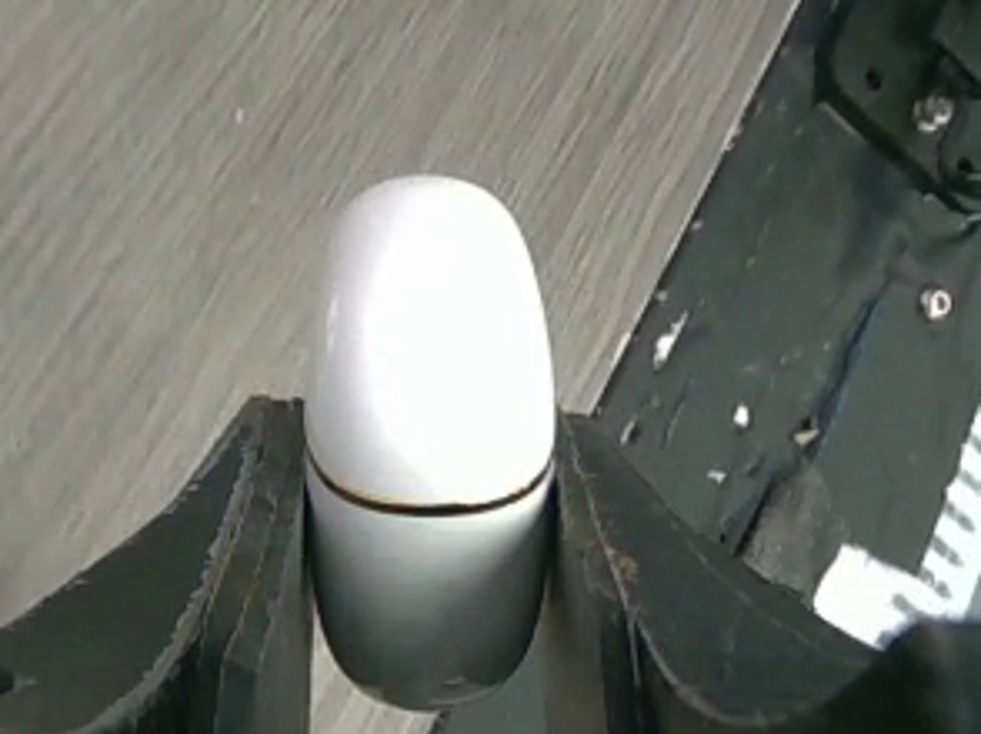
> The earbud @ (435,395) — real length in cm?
5.0 cm.
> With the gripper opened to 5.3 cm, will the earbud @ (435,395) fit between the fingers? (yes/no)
Yes.
